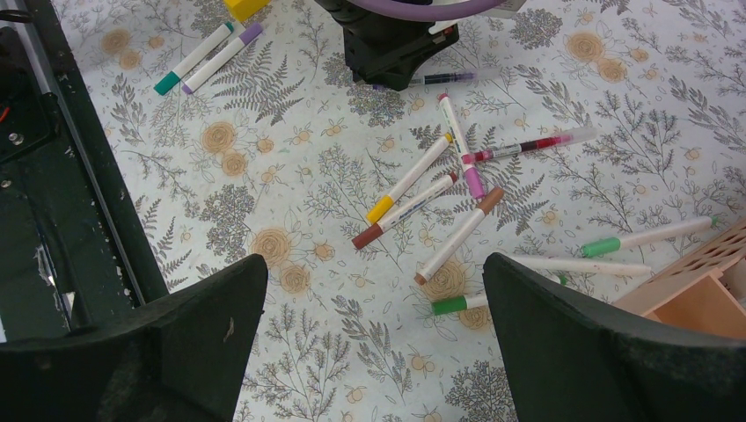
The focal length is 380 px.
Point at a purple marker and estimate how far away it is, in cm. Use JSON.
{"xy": [250, 34], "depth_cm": 46.3}
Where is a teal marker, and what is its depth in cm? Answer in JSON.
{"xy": [607, 245], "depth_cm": 34.8}
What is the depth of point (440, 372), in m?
0.33
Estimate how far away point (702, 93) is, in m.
0.40
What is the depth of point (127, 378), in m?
0.07
